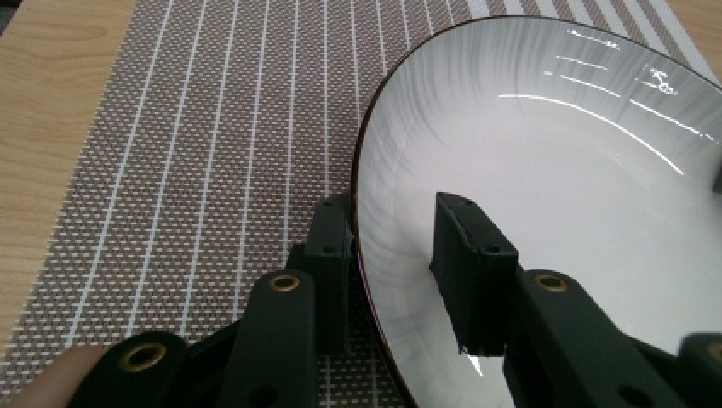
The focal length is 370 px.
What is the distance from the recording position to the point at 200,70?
0.452ft

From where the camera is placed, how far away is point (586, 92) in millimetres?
157

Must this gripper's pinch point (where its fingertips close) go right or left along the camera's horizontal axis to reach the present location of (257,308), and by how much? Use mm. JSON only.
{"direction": "left", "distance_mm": 26}

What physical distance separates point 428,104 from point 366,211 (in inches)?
2.35

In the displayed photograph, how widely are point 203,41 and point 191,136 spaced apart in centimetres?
4.6

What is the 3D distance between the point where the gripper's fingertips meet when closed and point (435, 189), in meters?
0.018

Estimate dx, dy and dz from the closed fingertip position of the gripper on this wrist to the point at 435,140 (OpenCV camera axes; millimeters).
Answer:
(16, -30, 16)

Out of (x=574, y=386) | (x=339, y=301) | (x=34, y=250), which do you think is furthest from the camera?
(x=34, y=250)

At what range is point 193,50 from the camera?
5.58 inches

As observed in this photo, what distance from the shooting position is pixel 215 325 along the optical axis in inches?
3.92

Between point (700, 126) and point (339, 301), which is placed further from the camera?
point (700, 126)

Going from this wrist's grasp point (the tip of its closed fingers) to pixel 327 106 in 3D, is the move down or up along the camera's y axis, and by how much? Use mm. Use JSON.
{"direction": "up", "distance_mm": 45}

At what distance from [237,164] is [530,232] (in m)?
0.105

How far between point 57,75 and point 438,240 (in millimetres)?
138

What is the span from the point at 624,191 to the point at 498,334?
0.380ft

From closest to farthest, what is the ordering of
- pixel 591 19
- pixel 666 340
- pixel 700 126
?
pixel 666 340, pixel 700 126, pixel 591 19

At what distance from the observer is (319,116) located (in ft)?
0.457

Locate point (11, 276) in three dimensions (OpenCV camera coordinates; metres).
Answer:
(-0.091, 0.019, 0.095)

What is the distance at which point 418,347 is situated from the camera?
0.286ft

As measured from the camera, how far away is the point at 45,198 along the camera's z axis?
0.106 meters

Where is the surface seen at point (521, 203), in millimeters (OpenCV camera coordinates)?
(60, 0, 137)

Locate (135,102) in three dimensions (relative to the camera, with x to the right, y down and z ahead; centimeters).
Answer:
(-7.8, -3.5, 12.6)

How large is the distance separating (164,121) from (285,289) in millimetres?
91

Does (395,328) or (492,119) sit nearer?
(395,328)

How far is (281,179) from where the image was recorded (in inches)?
4.89

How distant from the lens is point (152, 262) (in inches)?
4.09

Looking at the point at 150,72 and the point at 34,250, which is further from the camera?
the point at 150,72
